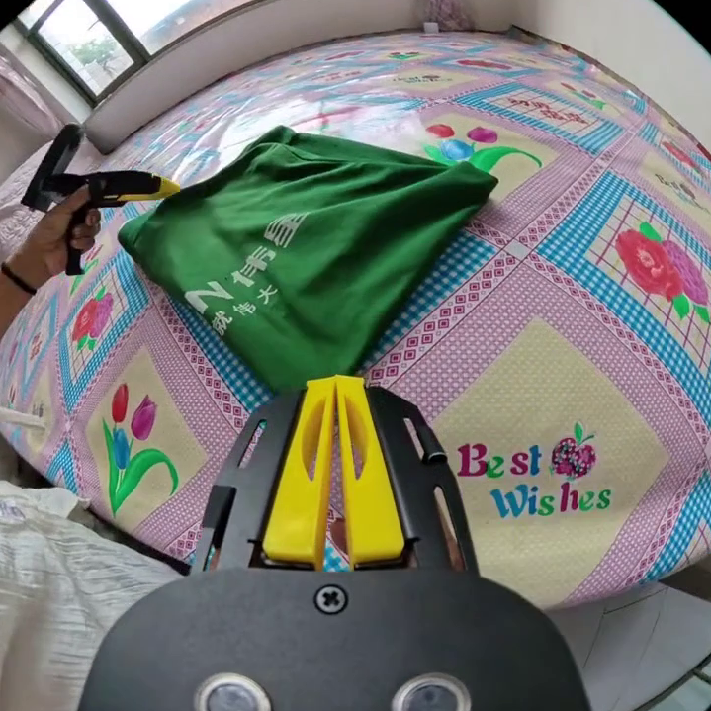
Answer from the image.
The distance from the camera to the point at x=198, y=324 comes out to 11.1 in.
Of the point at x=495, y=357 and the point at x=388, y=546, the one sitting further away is the point at x=495, y=357.
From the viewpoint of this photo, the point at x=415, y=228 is 10.3 in away.
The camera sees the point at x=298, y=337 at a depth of 9.5 in.
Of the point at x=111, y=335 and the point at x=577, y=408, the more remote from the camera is the point at x=111, y=335.
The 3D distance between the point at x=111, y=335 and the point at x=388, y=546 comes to 18.5 in.
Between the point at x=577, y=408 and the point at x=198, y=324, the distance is 15.0 in.
